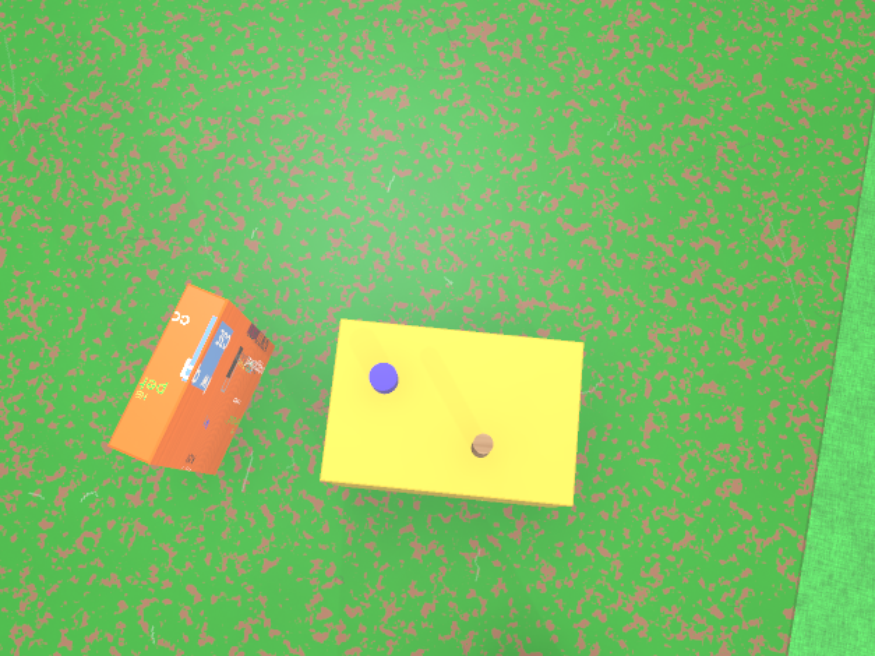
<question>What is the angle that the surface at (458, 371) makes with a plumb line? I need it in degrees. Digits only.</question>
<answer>90</answer>
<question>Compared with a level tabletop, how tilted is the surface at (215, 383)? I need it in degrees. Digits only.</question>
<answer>90</answer>
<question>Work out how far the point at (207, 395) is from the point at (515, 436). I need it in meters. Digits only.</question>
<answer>0.118</answer>
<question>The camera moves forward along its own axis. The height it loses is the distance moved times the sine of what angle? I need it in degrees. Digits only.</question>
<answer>78</answer>
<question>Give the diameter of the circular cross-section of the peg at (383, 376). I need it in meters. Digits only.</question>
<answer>0.010</answer>
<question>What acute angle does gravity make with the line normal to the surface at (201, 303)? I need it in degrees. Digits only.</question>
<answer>0</answer>
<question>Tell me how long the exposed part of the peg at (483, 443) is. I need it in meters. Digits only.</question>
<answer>0.020</answer>
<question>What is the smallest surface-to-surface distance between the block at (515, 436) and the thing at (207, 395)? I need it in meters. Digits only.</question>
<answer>0.038</answer>
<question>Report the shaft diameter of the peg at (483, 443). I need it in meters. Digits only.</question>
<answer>0.007</answer>
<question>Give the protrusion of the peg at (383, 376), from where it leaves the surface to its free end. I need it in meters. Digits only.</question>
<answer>0.009</answer>
